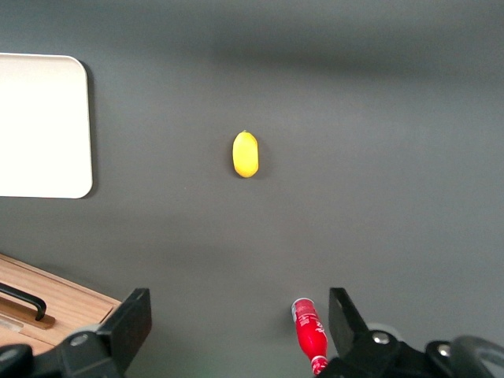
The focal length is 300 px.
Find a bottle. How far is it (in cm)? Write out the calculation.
Location: (312, 338)
Opposite edges: (298, 340), (323, 331)
Size in the image = √((323 - 298)² + (340 - 331)²) = 27 px
Real size ≈ 4.8 cm
Depth = focal length × real size / size in the image = 300 × 4.8 / 27 = 53.3 cm
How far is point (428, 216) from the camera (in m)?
0.63
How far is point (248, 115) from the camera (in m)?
0.59
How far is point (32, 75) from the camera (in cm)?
56.1
